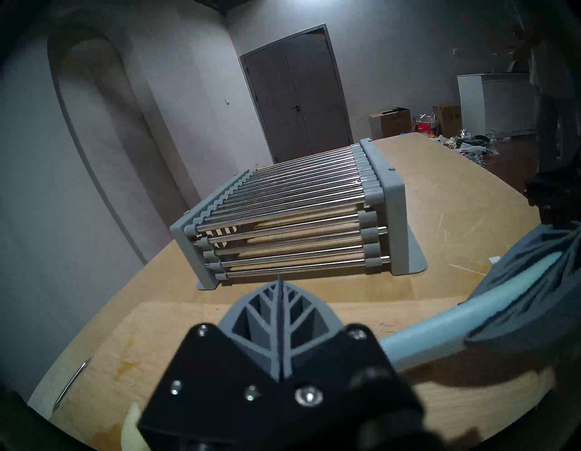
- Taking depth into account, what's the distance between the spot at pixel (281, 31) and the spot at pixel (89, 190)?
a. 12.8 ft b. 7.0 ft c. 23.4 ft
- a.
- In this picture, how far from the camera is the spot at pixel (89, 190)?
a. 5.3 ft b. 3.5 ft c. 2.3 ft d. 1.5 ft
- b.
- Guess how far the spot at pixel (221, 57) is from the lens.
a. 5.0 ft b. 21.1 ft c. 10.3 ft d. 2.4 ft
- c.
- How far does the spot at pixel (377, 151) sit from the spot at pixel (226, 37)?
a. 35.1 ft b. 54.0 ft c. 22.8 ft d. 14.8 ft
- d.
